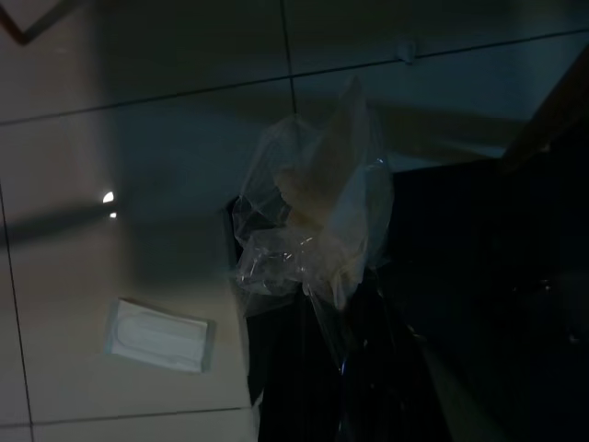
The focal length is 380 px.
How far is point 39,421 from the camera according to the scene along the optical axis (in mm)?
622

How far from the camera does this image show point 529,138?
0.451 m

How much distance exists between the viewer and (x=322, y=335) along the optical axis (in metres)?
0.080

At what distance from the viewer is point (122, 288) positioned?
61.0 centimetres

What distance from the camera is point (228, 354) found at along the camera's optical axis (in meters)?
0.600

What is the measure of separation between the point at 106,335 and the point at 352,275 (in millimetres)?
642

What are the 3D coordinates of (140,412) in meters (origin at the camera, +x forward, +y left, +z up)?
(0.607, 0.256, -0.315)

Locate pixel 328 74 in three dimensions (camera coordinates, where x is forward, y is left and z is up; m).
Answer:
(0.612, -0.050, 0.237)

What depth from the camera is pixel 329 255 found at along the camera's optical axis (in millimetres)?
90

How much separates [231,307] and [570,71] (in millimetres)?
519

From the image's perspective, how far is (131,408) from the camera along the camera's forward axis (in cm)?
60.8

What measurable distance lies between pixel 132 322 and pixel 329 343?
609 mm

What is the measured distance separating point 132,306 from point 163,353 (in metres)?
0.091

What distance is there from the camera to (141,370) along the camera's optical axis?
606 millimetres

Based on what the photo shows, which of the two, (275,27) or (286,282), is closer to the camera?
(286,282)

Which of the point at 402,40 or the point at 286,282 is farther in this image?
the point at 402,40

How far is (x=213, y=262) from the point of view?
60.0 cm

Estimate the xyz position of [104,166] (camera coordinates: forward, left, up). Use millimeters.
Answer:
(625, 323, 89)

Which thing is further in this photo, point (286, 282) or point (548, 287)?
point (548, 287)

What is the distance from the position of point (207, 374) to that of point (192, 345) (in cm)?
5.3

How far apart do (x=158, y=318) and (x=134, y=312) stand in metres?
0.041
